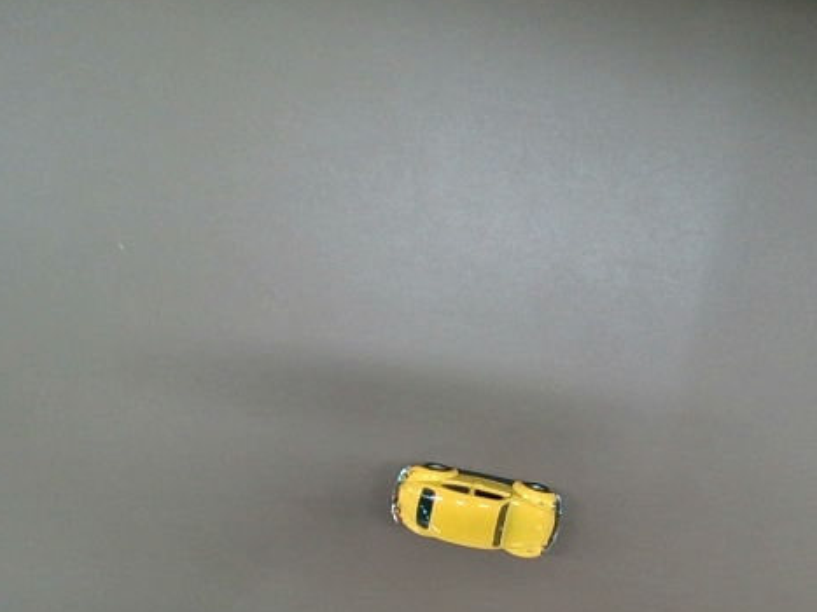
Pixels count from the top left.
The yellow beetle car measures 45mm across.
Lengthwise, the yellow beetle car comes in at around 108mm.
